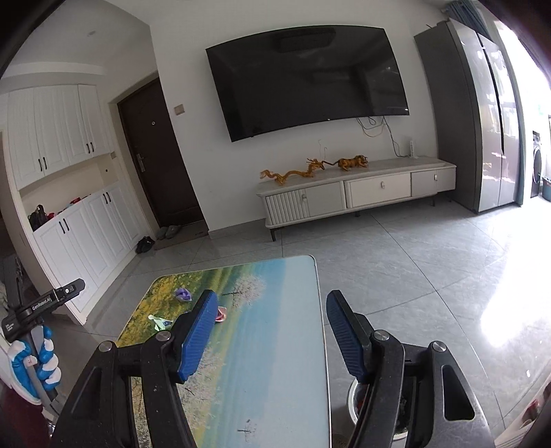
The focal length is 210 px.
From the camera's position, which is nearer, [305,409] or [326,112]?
[305,409]

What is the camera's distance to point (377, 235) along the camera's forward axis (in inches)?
54.71

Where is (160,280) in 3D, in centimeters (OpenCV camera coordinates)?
(-41.0, 14.9, 69.5)

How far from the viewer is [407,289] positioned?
0.910m

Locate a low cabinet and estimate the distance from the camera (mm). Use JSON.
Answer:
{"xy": [357, 192], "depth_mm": 1482}

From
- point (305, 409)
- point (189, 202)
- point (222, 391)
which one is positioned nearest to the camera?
point (305, 409)

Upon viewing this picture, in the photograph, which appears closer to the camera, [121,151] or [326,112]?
[326,112]

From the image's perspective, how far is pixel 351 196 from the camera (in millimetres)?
1498

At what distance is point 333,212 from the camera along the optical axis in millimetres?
1566

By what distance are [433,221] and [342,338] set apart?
5.832 feet

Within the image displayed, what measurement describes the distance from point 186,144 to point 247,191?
68.8 centimetres

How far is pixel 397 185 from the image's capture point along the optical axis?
143.1cm

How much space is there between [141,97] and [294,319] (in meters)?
2.898

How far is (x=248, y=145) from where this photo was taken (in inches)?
61.86

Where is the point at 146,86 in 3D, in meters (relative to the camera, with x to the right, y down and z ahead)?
(-1.536, -1.878, 1.732)

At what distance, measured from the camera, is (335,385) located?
62.8 cm

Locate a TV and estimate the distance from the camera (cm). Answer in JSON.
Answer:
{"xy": [307, 78], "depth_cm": 125.6}

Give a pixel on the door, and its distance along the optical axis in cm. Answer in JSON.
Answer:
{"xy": [158, 155], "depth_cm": 217.9}

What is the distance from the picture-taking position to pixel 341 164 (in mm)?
1523

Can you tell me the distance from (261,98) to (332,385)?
1.786 m
